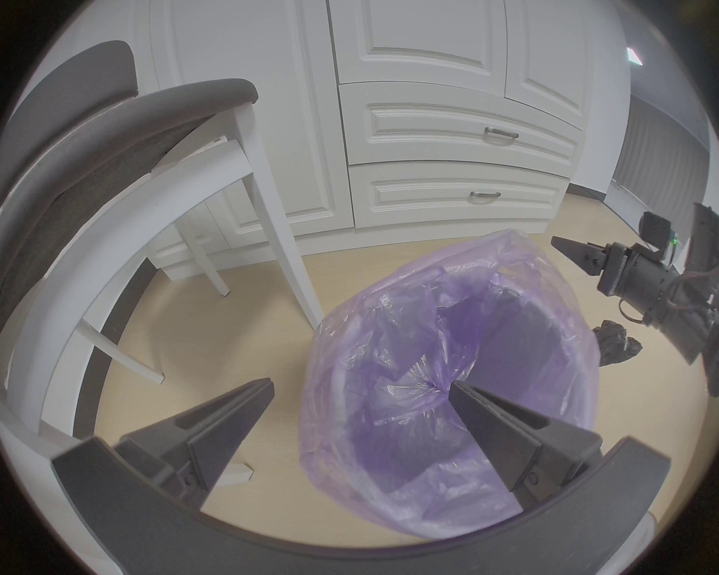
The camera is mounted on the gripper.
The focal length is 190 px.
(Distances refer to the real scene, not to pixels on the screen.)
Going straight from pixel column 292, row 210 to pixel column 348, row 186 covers sixteen centimetres.
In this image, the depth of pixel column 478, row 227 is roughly fifty-eight centimetres.
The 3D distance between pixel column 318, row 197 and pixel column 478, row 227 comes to fifty-three centimetres.
